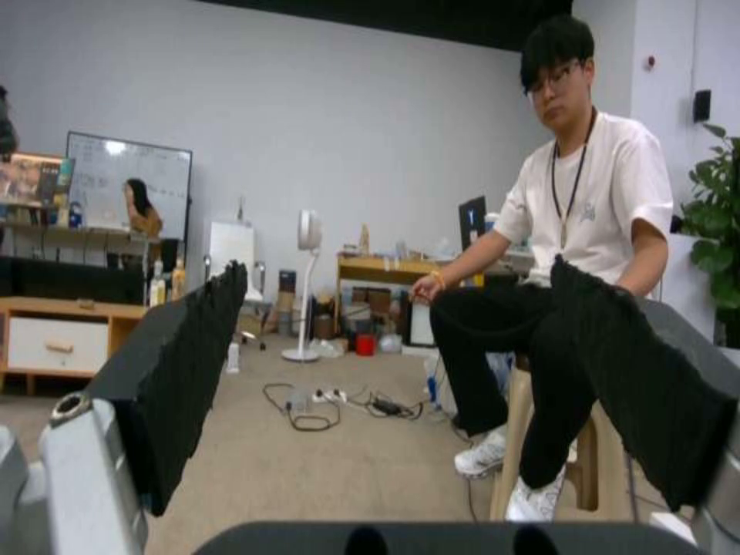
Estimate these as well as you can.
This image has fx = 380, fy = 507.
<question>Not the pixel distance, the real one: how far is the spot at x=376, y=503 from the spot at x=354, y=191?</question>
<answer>391.6 cm.</answer>
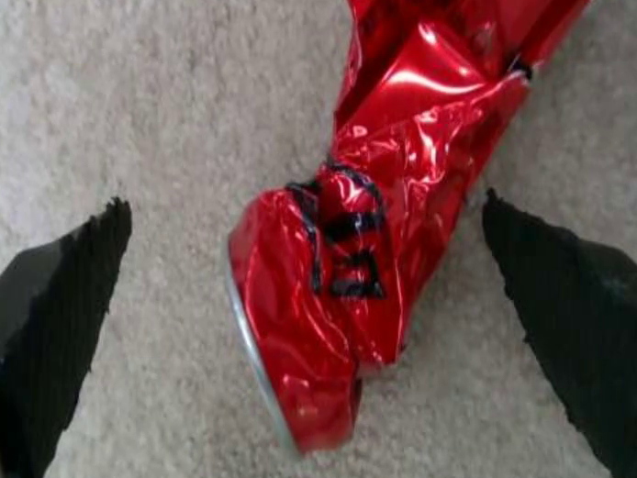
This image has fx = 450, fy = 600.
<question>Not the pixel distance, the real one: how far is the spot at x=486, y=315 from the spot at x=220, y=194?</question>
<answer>9.4 cm.</answer>
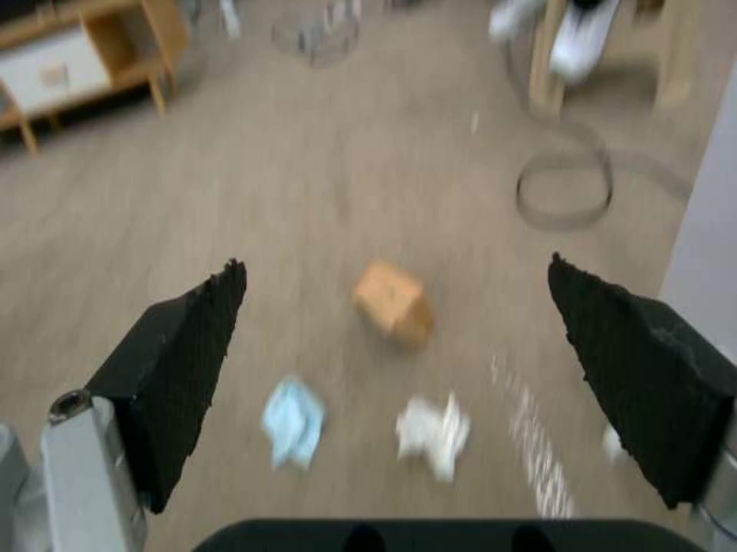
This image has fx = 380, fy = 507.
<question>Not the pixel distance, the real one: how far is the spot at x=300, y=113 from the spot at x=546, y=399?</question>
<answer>118.0 cm.</answer>
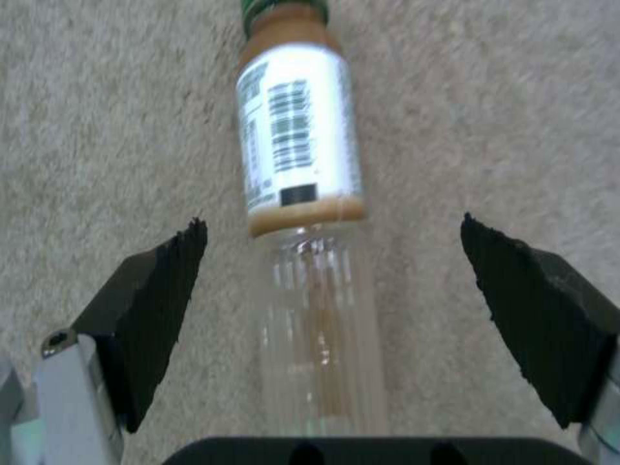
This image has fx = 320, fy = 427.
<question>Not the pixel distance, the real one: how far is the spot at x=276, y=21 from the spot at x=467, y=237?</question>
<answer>9.7 cm.</answer>
